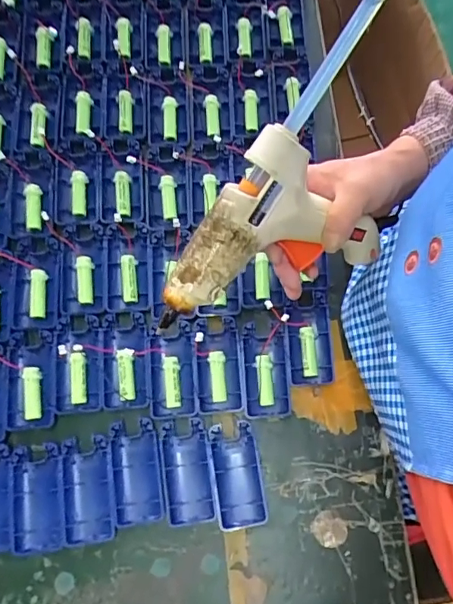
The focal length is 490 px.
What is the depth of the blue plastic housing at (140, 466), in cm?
46.2
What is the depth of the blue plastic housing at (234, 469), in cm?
45.7
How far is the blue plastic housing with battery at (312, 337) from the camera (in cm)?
48.4
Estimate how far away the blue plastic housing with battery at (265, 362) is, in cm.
47.1
